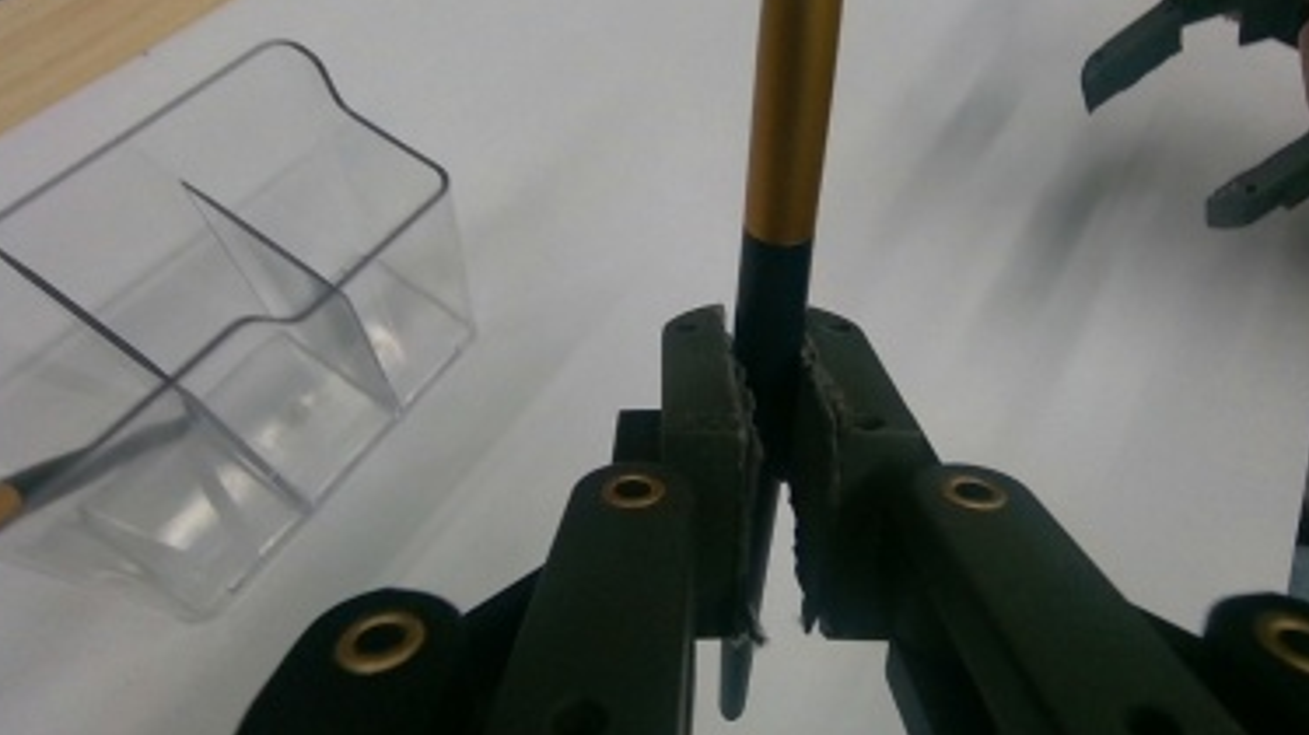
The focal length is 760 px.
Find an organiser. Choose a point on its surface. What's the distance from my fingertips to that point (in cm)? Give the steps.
Where the fingertips would meet: at (754, 373), depth: about 11.4 cm
Organiser: at (180, 330), depth: about 22.5 cm
Forward = object depth - fingertip depth = 22.5 - 11.4 = 11.1 cm
Right of the fingertips: about -16.2 cm
Down from the fingertips: about -0.5 cm
Straight-line distance = sqrt(forward^2 + right^2 + down^2) = sqrt(11.1^2 + (-16.2)^2 + (-0.5)^2) = 19.6 cm
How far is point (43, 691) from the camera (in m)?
0.21
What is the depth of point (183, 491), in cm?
17.7
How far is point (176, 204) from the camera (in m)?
0.20
